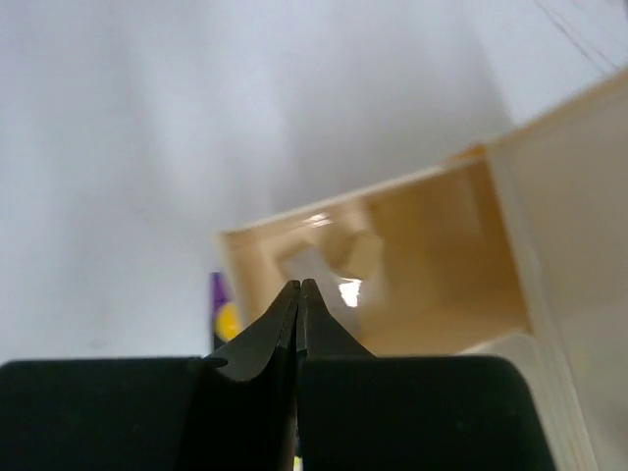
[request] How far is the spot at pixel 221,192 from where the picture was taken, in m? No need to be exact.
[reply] 0.29 m
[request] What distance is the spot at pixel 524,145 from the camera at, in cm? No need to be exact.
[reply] 13 cm
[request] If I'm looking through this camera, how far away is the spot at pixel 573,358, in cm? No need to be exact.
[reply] 13 cm
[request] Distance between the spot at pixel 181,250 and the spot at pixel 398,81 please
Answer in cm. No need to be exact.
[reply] 22 cm
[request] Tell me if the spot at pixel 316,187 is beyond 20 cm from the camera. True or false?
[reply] true
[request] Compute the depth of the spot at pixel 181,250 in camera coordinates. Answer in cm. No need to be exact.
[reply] 28 cm
